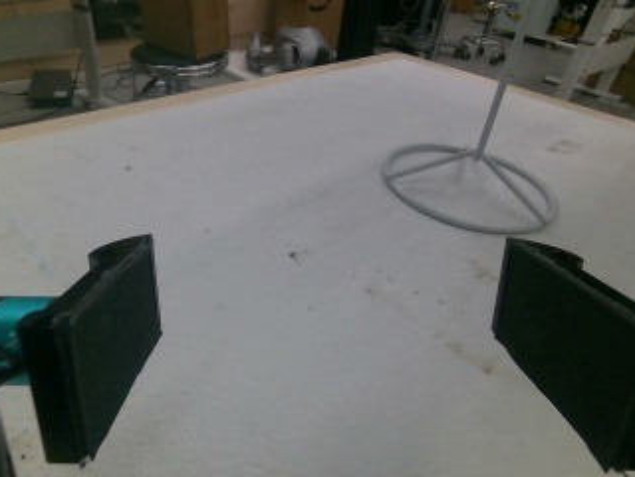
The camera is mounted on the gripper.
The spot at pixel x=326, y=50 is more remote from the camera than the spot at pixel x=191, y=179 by 209cm.
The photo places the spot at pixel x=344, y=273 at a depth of 26cm.
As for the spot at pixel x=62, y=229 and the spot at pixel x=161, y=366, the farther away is the spot at pixel x=62, y=229.
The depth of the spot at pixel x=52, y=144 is 35cm.
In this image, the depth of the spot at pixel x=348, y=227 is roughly 30cm.
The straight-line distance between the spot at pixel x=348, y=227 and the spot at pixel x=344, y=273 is 5cm.
